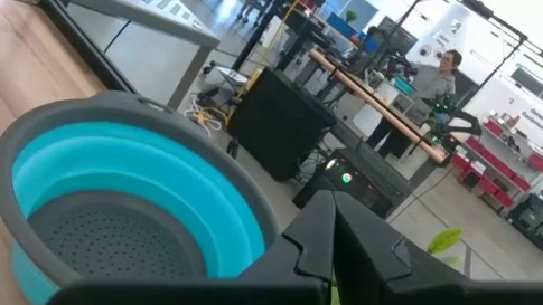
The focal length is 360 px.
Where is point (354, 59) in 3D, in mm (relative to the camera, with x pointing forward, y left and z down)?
(3089, -728, -810)

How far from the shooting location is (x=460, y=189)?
4840 mm

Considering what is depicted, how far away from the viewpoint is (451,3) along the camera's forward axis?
314.6cm

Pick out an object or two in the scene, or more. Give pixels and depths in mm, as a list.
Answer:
- blue bowl (127, 197): 327 mm

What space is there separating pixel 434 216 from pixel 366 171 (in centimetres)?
198.5

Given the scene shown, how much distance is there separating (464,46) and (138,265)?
3.85 m

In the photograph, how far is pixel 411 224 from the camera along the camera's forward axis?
336.3 cm

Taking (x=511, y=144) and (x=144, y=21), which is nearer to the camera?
(x=144, y=21)

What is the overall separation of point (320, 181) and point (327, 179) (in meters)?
0.05

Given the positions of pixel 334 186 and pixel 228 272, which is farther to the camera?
pixel 334 186

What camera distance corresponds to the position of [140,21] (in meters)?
0.30

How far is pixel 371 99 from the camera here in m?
2.59

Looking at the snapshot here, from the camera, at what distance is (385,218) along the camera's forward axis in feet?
7.61

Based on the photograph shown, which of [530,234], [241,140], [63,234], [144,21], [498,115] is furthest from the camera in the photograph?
[530,234]

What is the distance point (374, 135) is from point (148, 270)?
295.7 cm

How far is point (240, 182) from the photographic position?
32.9cm

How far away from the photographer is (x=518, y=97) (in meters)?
3.91

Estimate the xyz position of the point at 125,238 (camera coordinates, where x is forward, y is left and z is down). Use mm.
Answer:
(306, 117, 70)
